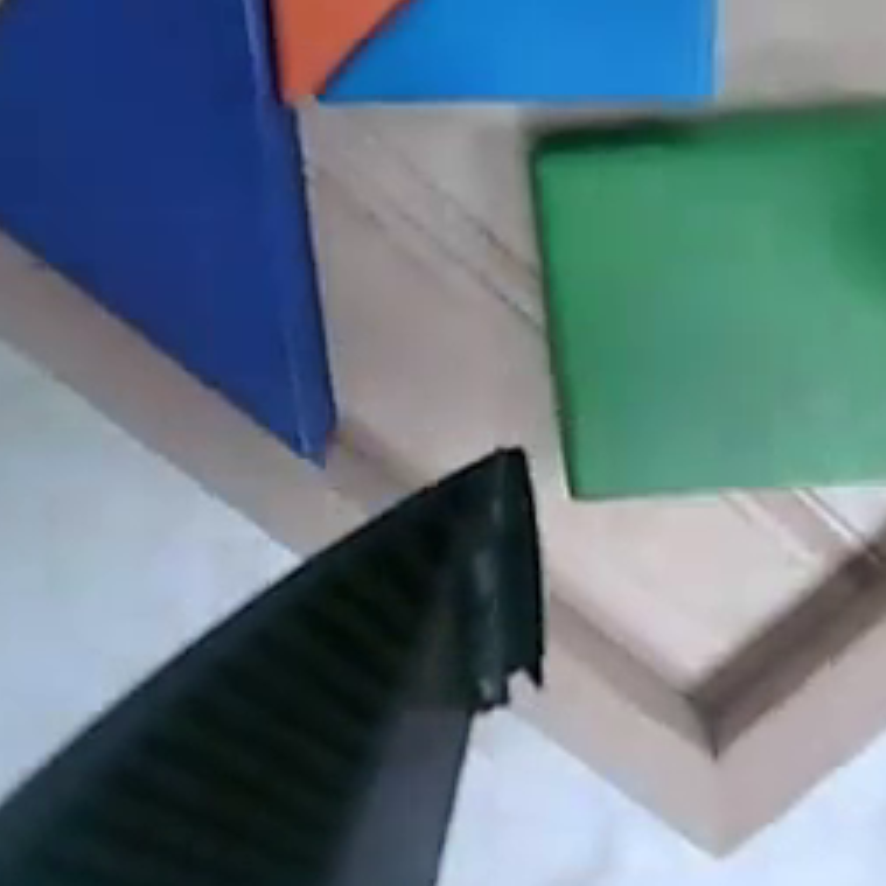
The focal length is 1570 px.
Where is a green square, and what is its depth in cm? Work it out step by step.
Location: (740, 264)
Edge pixels: (732, 116), (751, 487)
Size in the image = sqrt((751 - 732)^2 + (487 - 116)^2) = 371 px
Actual size ≈ 3.6 cm
Distance from the camera = focal length * actual size / size in the image = 1570 * 3.6 / 371 = 15.2 cm
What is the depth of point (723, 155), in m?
0.139
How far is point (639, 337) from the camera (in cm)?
14.6
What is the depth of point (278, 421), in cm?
14.8
